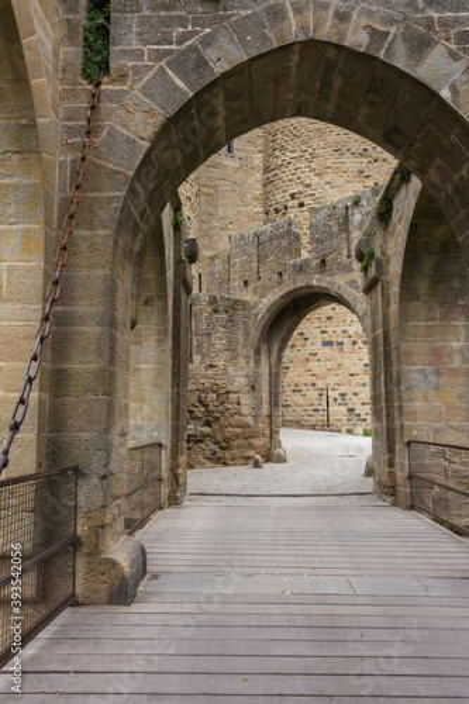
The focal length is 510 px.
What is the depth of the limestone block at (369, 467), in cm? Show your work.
Endpoints: (371, 455), (367, 477)
Actual span ≈ 39.3 cm
Span in the image = √((371 - 367)² + (477 - 455)²) = 22 px
Distance = focal length · actual span / span in the image = 510 · 39.3 / 22 = 911.0 cm
